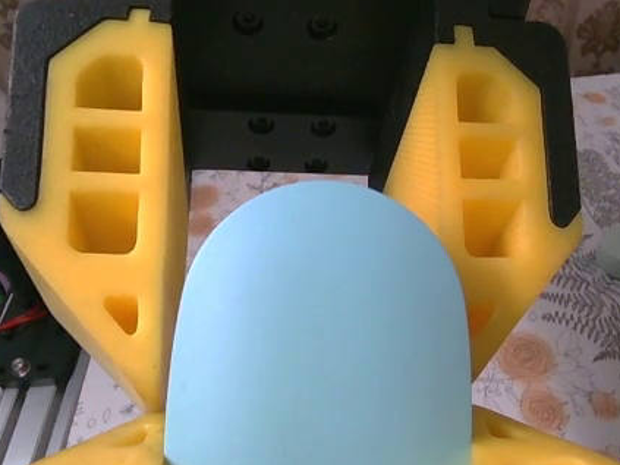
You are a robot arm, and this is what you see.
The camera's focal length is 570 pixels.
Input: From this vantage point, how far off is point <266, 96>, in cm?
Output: 13.5 centimeters.
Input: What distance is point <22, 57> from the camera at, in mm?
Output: 91 millimeters.
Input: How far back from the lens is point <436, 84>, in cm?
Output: 10.3 centimeters.
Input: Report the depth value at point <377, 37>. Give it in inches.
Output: 4.9 inches.
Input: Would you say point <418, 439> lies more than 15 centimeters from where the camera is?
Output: No.
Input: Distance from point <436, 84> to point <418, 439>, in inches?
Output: 2.4 inches.
